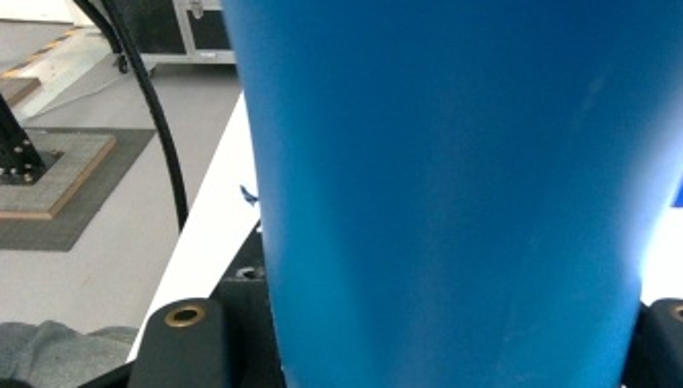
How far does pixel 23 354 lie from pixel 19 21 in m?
2.871

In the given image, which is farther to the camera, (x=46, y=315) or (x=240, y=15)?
(x=46, y=315)

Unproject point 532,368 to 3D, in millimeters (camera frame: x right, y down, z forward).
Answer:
(25, 23, 56)

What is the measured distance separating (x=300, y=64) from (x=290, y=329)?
4.0cm

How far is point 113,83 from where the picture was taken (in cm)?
198.5

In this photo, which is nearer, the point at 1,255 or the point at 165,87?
the point at 1,255

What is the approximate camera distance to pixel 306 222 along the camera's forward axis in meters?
0.053

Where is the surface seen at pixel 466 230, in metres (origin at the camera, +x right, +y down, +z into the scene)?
(0.013, 0.004, 0.046)

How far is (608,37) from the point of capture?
0.118 feet

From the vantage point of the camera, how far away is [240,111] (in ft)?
1.299

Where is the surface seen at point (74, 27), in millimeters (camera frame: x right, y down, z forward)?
(-1409, -880, 2475)

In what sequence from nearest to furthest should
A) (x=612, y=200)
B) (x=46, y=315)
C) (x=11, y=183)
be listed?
(x=612, y=200) → (x=46, y=315) → (x=11, y=183)

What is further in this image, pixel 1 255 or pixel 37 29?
pixel 37 29

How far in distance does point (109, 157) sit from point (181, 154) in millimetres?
242

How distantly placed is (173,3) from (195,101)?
0.360 meters

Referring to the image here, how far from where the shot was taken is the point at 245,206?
0.962 ft

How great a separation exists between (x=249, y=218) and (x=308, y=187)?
240 mm

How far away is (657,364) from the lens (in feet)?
0.206

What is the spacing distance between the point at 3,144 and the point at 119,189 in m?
0.330

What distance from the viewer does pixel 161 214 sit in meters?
1.309

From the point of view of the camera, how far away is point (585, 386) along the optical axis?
61mm

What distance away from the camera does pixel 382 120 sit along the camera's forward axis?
42mm

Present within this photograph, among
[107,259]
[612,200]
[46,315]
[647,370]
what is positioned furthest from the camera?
[107,259]
